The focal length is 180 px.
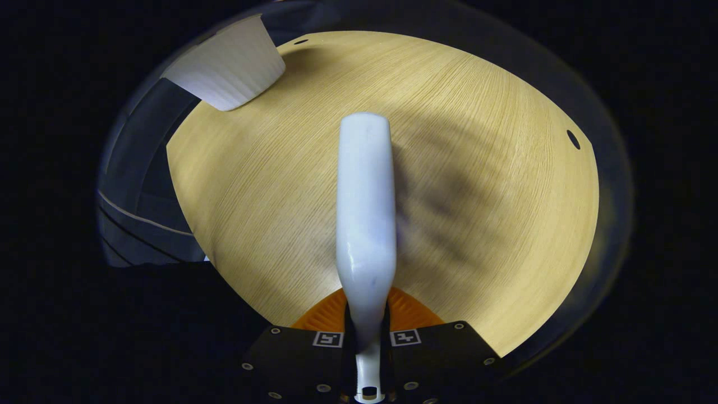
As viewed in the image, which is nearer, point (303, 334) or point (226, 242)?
point (303, 334)

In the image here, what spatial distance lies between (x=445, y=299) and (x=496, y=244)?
0.266ft

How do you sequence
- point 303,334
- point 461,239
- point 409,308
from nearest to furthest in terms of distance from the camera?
1. point 303,334
2. point 409,308
3. point 461,239

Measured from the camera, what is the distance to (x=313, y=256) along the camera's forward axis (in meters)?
0.16

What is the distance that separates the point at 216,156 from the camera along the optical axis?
19.7 cm

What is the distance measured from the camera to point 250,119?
7.65 inches

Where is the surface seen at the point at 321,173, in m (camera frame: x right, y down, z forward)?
(-0.037, -0.036, 0.168)

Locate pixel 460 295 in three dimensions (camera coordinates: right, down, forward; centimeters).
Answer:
(10.2, 10.2, 13.9)

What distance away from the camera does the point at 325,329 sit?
7.3cm

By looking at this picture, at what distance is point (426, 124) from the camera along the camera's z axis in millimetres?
161

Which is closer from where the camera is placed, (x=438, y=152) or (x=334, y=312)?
(x=334, y=312)

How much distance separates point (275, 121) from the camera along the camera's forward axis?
0.19 m

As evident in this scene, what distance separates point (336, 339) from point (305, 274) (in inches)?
4.28

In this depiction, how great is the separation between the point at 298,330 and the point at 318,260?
0.10 meters

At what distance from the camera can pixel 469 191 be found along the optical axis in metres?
0.15

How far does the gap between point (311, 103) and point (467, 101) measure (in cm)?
19.6

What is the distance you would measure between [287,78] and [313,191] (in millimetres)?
225

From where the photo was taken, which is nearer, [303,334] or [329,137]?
[303,334]

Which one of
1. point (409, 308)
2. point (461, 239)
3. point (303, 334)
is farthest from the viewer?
point (461, 239)

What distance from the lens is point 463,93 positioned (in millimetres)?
158

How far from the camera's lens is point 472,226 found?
5.71 inches

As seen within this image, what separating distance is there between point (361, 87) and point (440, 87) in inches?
3.98

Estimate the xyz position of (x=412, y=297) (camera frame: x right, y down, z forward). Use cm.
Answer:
(3.4, 6.7, 10.1)
